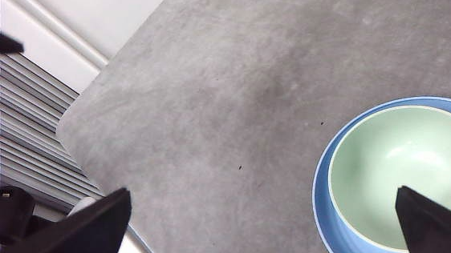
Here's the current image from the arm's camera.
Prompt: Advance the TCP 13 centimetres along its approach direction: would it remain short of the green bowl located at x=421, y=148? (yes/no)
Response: yes

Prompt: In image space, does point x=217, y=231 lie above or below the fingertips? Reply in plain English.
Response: In the 2D image, point x=217, y=231 is below the fingertips.

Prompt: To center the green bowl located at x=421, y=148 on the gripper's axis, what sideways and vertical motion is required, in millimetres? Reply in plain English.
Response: The sideways and vertical offset from the gripper's axis to the green bowl located at x=421, y=148 is 160 millimetres to the right and 96 millimetres down.

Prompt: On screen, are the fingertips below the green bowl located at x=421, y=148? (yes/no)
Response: Yes.

